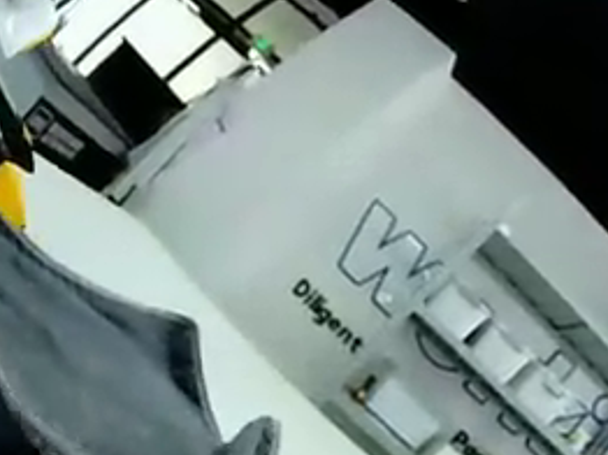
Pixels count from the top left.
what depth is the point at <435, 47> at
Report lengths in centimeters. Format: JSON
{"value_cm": 305.0}
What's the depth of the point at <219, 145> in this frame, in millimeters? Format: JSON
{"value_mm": 3024}
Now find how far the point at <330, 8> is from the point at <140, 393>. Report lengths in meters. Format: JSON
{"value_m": 4.149}
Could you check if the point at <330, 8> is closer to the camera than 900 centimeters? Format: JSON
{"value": true}
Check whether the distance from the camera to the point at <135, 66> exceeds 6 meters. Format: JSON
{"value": false}
